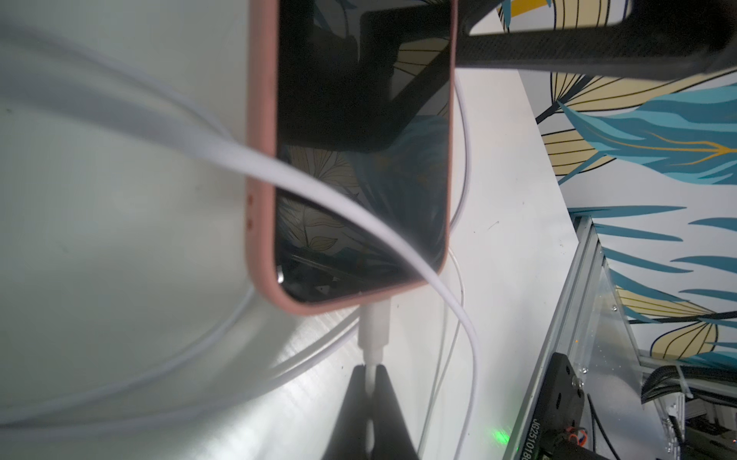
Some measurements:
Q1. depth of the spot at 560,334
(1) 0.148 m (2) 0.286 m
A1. (2) 0.286 m

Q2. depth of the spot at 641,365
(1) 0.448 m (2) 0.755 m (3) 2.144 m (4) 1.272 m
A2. (1) 0.448 m

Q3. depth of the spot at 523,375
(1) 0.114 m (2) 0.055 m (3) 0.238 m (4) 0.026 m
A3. (3) 0.238 m

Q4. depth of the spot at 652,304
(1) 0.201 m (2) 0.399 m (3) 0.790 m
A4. (2) 0.399 m

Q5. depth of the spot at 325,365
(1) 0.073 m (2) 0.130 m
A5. (2) 0.130 m

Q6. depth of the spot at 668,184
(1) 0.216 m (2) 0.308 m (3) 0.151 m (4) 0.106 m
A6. (2) 0.308 m

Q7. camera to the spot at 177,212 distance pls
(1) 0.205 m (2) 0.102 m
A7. (2) 0.102 m

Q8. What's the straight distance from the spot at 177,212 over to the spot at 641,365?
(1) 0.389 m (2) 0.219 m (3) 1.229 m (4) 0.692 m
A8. (4) 0.692 m

